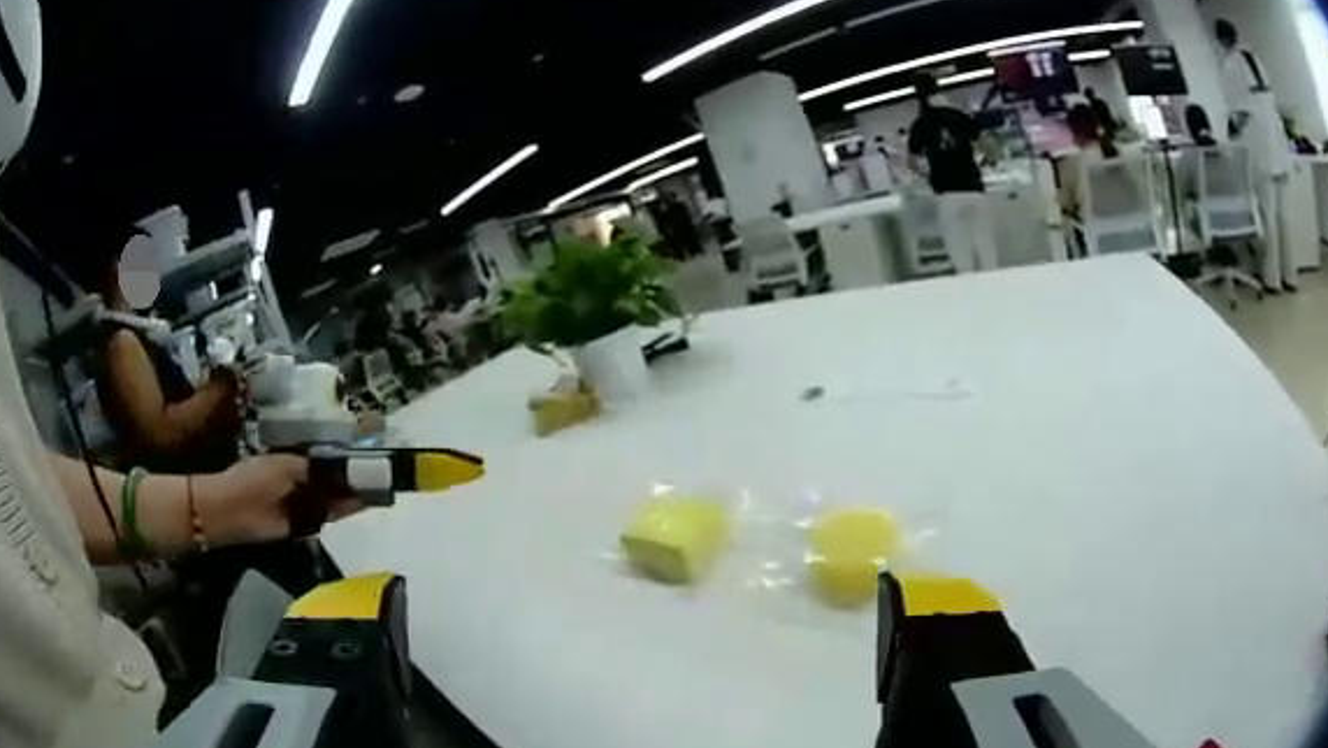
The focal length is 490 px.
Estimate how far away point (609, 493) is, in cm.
62.3
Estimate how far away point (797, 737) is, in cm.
22.4
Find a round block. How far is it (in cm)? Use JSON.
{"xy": [848, 549], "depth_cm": 32.3}
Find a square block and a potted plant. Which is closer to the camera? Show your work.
Square block: pixel (676, 533), depth ~ 42.1 cm
Potted plant: pixel (593, 293), depth ~ 92.6 cm
Depths: 42.1 < 92.6
Answer: square block
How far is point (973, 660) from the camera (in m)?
0.06
